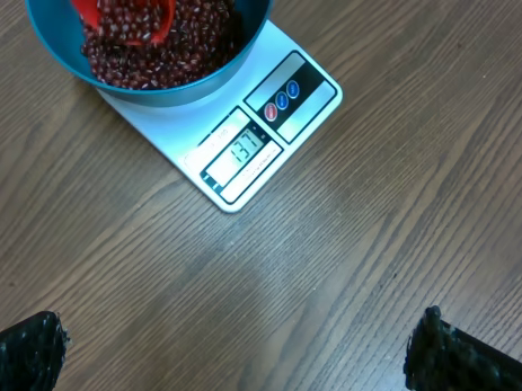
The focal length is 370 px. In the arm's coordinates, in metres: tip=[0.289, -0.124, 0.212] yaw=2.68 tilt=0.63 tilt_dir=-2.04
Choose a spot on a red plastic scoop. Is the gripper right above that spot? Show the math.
Red plastic scoop: pixel (124, 18)
Where the gripper would land: (238, 288)
Gap right in the image ≈ -0.085 m
Gap up in the image ≈ 0.192 m
Image right, in the arm's axes = (cos(yaw), sin(yaw)) = (cos(2.68), sin(2.68)) = (-0.895, 0.445)
Image up, in the arm's axes = (-sin(yaw), cos(yaw)) = (-0.445, -0.895)
Move = gap right · image right + gap up · image up = -0.085 · (-0.895, 0.445) + 0.192 · (-0.445, -0.895) = (-0.009, -0.210) m
Goal = tip + move = (0.289, -0.124) + (-0.009, -0.210) = (0.280, -0.334) m
Distance to move = √((-0.009)² + (-0.210)²) = 0.210 m
Lined up (within 0.02 m)? 0.210 ≥ 0.02, so no
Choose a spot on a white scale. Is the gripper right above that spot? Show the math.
White scale: pixel (230, 135)
Where the gripper would land: (238, 288)
Gap right in the image ≈ -0.008 m
Gap up in the image ≈ 0.129 m
Image right, in the arm's axes = (cos(yaw), sin(yaw)) = (cos(2.68), sin(2.68)) = (-0.895, 0.445)
Image up, in the arm's axes = (-sin(yaw), cos(yaw)) = (-0.445, -0.895)
Move = gap right · image right + gap up · image up = -0.008 · (-0.895, 0.445) + 0.129 · (-0.445, -0.895) = (-0.050, -0.119) m
Goal = tip + move = (0.289, -0.124) + (-0.050, -0.119) = (0.239, -0.243) m
Distance to move = √((-0.050)² + (-0.119)²) = 0.129 m
Lined up (within 0.02 m)? 0.129 ≥ 0.02, so no
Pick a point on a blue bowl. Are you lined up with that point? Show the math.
Blue bowl: pixel (64, 32)
Where the gripper would land: (238, 288)
Gap right in the image ≈ -0.130 m
Gap up in the image ≈ 0.188 m
Image right, in the arm's axes = (cos(yaw), sin(yaw)) = (cos(2.68), sin(2.68)) = (-0.895, 0.445)
Image up, in the arm's axes = (-sin(yaw), cos(yaw)) = (-0.445, -0.895)
Move = gap right · image right + gap up · image up = -0.130 · (-0.895, 0.445) + 0.188 · (-0.445, -0.895) = (0.033, -0.226) m
Goal = tip + move = (0.289, -0.124) + (0.033, -0.226) = (0.322, -0.350) m
Distance to move = √(0.033² + (-0.226)²) = 0.228 m
Lined up (within 0.02 m)? 0.228 ≥ 0.02, so no
